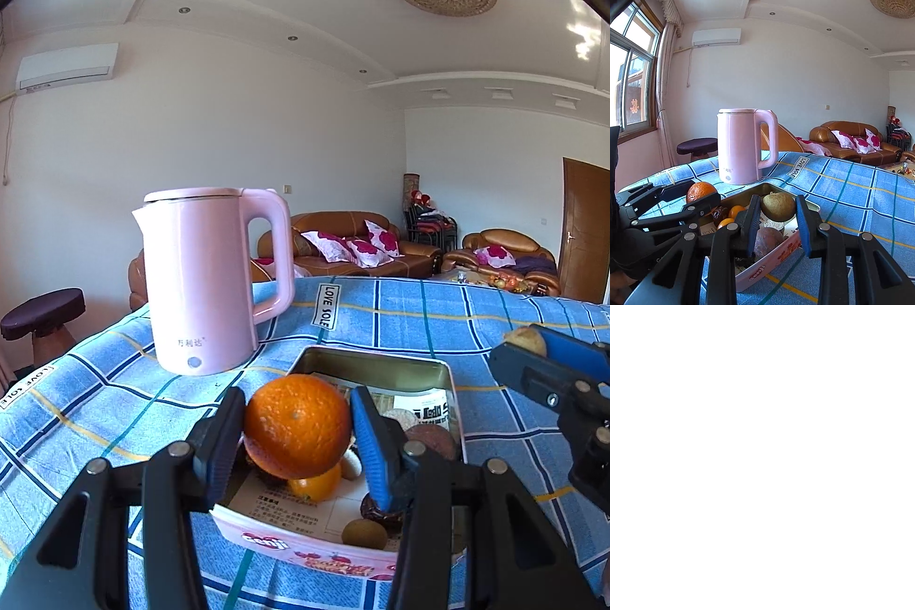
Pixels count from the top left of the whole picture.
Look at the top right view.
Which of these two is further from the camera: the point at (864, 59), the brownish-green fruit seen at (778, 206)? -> point at (864, 59)
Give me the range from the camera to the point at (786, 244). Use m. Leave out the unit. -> 0.162
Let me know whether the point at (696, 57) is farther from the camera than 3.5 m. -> Nope.
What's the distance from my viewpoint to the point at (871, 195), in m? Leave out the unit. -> 0.279
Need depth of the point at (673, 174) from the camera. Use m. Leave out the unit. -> 0.395
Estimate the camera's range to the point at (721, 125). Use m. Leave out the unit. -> 0.393
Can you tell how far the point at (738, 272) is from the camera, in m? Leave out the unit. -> 0.150
